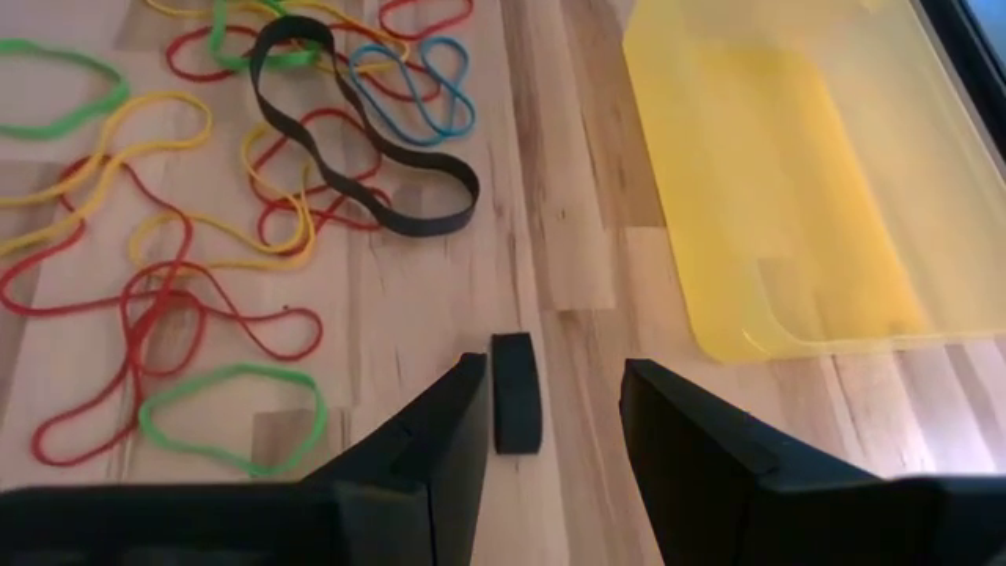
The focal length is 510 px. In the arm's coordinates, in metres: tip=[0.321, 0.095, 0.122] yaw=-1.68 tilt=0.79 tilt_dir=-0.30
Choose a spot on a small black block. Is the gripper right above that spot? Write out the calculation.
Small black block: pixel (516, 392)
Spot straight below the gripper: (480, 440)
Gap right in the picture ≈ 0.013 m
Gap up in the picture ≈ 0.019 m
Picture right, in the arm's axes = (cos(yaw), sin(yaw)) = (cos(-1.68), sin(-1.68)) = (-0.109, -0.994)
Picture up, in the arm's axes = (-sin(yaw), cos(yaw)) = (0.994, -0.109)
Move = gap right × picture right + gap up × picture up = 0.013 × (-0.109, -0.994) + 0.019 × (0.994, -0.109) = (0.017, -0.015) m
Goal = tip + move = (0.321, 0.095) + (0.017, -0.015) = (0.338, 0.080) m
Distance to move = √(0.017² + (-0.015)²) = 0.023 m
Lined up (within 0.02 m)? 0.023 ≥ 0.02, so no
